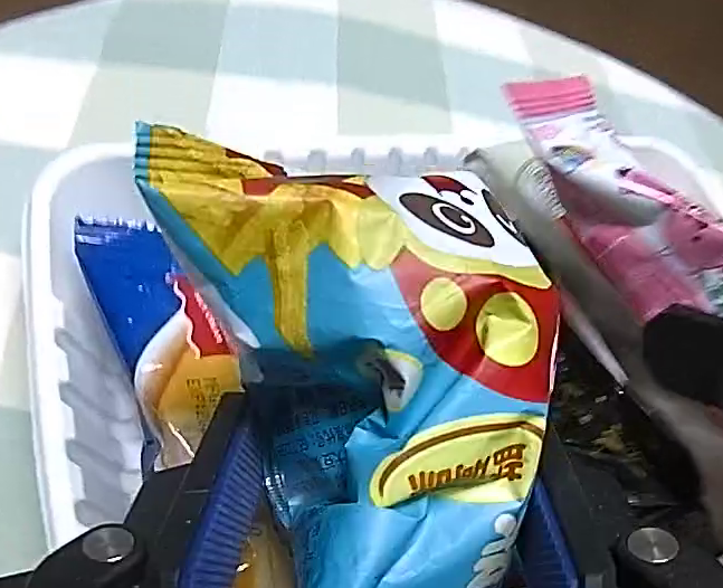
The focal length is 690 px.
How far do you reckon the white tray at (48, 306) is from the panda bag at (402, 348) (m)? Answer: 0.120 m
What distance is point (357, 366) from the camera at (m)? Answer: 0.094 m
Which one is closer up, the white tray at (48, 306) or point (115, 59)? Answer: the white tray at (48, 306)
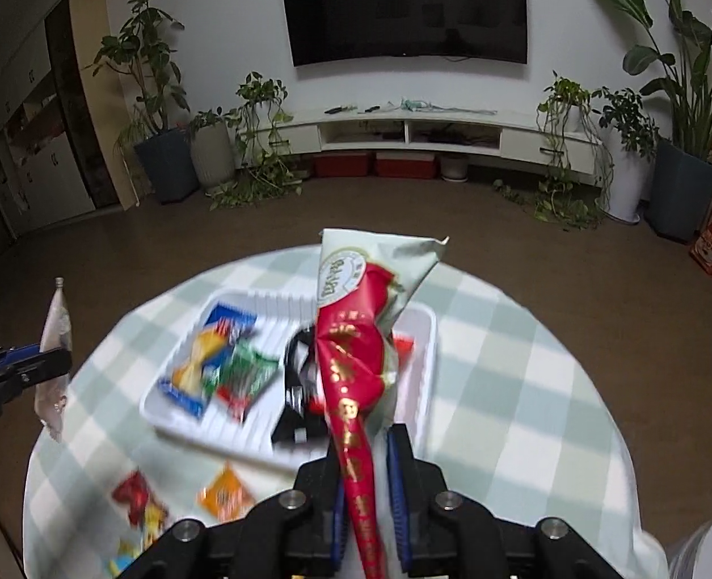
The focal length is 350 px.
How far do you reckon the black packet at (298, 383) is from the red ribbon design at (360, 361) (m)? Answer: 0.201 m
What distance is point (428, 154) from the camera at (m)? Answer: 1.852 m
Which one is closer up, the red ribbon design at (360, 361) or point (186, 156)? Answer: the red ribbon design at (360, 361)
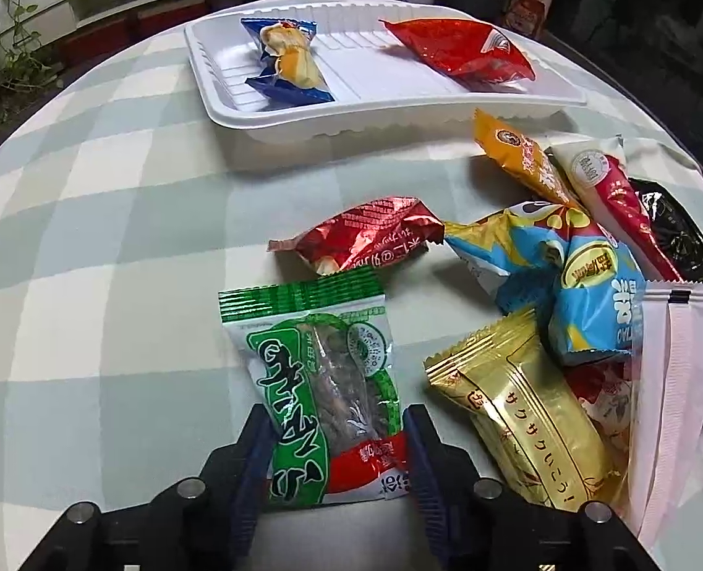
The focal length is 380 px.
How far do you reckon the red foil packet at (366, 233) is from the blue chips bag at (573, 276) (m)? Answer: 0.073 m
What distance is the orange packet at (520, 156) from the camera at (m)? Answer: 0.167 m
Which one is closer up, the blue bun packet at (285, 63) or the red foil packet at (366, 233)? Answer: the red foil packet
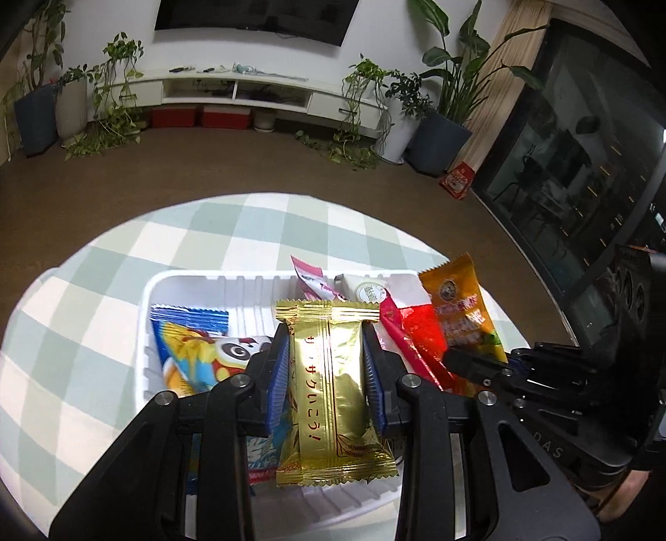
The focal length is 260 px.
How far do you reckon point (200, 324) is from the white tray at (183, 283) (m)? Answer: 0.040 m
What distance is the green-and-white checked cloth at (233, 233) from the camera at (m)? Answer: 0.267 m
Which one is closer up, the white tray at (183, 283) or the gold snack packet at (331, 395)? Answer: the gold snack packet
